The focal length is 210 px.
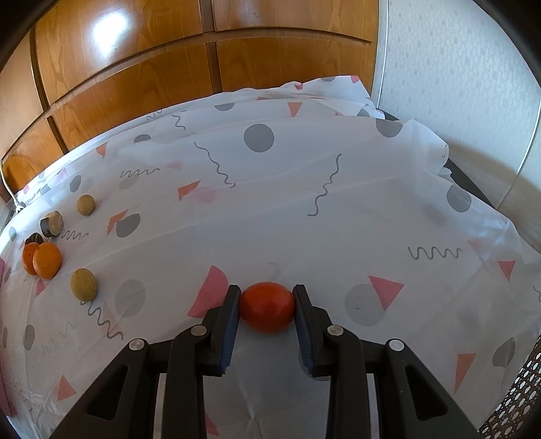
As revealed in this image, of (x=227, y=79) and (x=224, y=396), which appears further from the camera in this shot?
(x=227, y=79)

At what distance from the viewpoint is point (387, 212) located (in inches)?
6.33

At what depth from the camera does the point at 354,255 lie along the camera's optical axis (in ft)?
0.452

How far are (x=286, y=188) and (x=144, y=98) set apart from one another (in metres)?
0.354

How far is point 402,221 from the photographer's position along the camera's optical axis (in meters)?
0.154

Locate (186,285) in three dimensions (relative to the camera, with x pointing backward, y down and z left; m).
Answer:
(-0.129, 0.034, 0.053)

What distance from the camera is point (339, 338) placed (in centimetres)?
6.9

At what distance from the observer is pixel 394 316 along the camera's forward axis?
107mm

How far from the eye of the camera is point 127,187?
20.7cm

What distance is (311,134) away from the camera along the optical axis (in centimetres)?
18.1

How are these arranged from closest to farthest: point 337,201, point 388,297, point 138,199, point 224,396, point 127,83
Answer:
point 224,396 → point 388,297 → point 337,201 → point 138,199 → point 127,83

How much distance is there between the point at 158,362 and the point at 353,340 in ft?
0.248

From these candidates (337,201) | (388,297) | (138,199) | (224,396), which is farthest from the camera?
(138,199)

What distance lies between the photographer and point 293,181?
187mm

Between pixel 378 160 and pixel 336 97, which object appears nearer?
pixel 378 160

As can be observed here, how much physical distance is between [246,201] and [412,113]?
1.443 ft

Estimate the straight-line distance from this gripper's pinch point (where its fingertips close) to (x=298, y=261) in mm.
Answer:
29

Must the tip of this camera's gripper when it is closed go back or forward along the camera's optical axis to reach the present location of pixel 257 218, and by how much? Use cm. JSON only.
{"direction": "forward", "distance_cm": 3.3}

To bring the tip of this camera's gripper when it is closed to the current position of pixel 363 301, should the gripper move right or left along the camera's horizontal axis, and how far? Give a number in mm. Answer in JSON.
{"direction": "right", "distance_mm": 60}

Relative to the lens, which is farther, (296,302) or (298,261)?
(298,261)

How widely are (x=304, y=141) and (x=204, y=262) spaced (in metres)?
0.144

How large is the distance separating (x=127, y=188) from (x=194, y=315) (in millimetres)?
185

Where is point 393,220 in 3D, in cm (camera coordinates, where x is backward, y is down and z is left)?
(-15.5, -1.3, -10.9)

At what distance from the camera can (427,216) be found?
0.513ft

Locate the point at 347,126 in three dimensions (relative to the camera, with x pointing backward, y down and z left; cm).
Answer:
(-17.1, -10.5, -7.9)

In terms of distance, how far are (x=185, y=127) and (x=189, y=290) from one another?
230 millimetres

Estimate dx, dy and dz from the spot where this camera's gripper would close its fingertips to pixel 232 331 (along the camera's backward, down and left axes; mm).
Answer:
(42, 8, 16)
